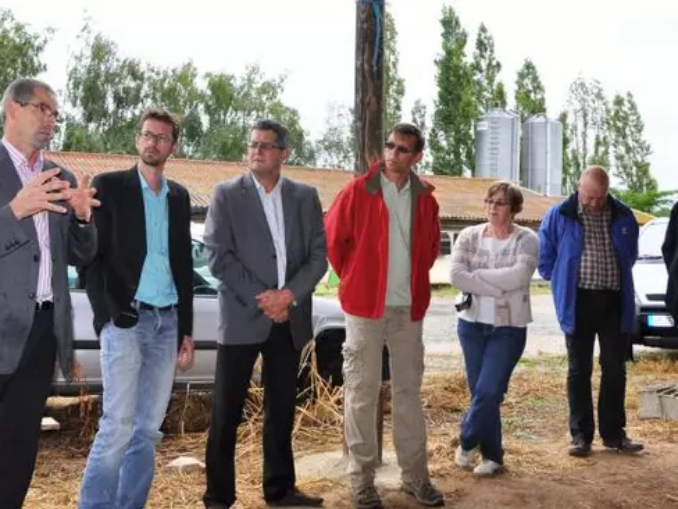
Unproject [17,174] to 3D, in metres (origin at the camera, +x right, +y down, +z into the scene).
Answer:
(-1.22, -0.30, 3.29)

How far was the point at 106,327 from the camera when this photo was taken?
156 inches

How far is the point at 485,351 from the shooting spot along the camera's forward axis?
18.2 feet

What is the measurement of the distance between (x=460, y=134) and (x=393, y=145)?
141 ft

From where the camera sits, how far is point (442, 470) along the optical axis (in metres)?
5.56

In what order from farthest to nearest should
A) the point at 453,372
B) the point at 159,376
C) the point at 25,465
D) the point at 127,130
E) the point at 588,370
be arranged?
1. the point at 127,130
2. the point at 453,372
3. the point at 588,370
4. the point at 159,376
5. the point at 25,465

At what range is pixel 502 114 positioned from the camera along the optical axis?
4543 centimetres

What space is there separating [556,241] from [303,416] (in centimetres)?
225

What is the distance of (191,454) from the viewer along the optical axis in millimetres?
6094

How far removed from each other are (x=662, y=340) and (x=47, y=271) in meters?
8.69

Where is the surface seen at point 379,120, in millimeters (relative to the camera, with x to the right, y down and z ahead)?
(255, -841, 5608)

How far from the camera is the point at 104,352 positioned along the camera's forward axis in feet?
13.0

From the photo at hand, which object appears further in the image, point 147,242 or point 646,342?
point 646,342

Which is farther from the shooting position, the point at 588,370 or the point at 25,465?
the point at 588,370

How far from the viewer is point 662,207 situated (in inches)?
1919

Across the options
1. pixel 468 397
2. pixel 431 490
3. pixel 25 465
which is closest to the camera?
pixel 25 465

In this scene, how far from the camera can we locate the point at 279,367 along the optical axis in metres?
4.63

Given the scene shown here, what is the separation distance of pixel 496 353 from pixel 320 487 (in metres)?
1.32

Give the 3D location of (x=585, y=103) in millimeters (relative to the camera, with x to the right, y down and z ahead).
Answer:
(18325, -11243, 67825)

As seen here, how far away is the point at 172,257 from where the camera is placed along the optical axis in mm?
4215

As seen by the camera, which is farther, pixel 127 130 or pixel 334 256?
pixel 127 130

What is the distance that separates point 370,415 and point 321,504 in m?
0.54

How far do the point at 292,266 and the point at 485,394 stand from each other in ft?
5.02
